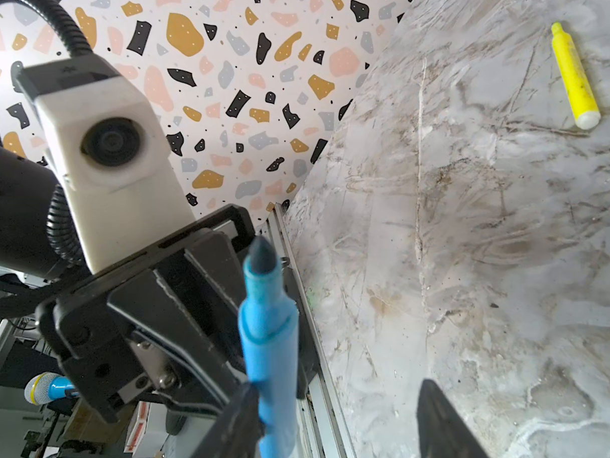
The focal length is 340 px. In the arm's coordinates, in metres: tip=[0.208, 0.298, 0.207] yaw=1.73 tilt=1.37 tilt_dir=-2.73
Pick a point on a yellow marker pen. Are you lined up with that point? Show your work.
Yellow marker pen: pixel (584, 106)
Where the gripper would land if it went straight down: (333, 398)
Error right in the picture ≈ 0.099 m
Error up in the picture ≈ 0.198 m
Picture right, in the arm's axes = (cos(yaw), sin(yaw)) = (cos(1.73), sin(1.73)) = (-0.159, 0.987)
Picture up, in the arm's axes = (-sin(yaw), cos(yaw)) = (-0.987, -0.159)
Move = error right · picture right + error up · picture up = 0.099 · (-0.159, 0.987) + 0.198 · (-0.987, -0.159) = (-0.211, 0.066) m
Target = tip + move = (0.208, 0.298) + (-0.211, 0.066) = (-0.003, 0.364) m
Length of the move = √((-0.211)² + 0.066²) = 0.221 m
Lined up (within 0.02 m)? 0.221 ≥ 0.02, so no
